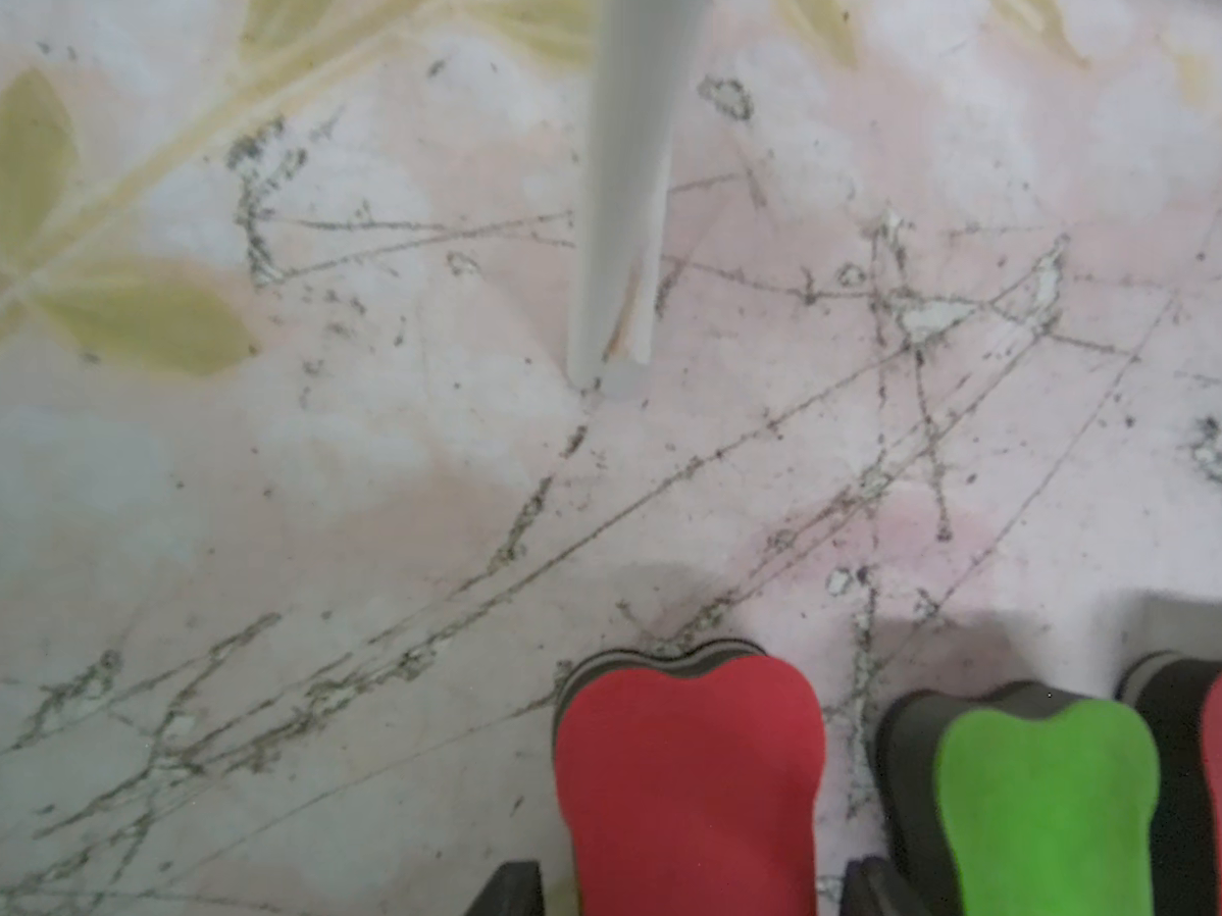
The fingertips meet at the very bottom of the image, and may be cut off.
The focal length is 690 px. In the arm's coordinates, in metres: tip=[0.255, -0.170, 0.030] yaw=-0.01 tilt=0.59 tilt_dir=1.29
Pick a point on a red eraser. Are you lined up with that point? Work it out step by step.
Red eraser: pixel (689, 766)
Spot straight below the gripper: (693, 900)
Error right in the picture ≈ -0.001 m
Error up in the picture ≈ 0.018 m
Picture right, in the arm's axes = (cos(yaw), sin(yaw)) = (cos(-0.01), sin(-0.01)) = (1.000, -0.010)
Picture up, in the arm's axes = (-sin(yaw), cos(yaw)) = (0.010, 1.000)
Move = error right × picture right + error up × picture up = -0.001 × (1.000, -0.010) + 0.018 × (0.010, 1.000) = (-0.001, 0.018) m
Goal = tip + move = (0.255, -0.170) + (-0.001, 0.018) = (0.254, -0.152) m
Distance to move = √((-0.001)² + 0.018²) = 0.018 m
Lined up (within 0.02 m)? 0.018 < 0.02, so yes
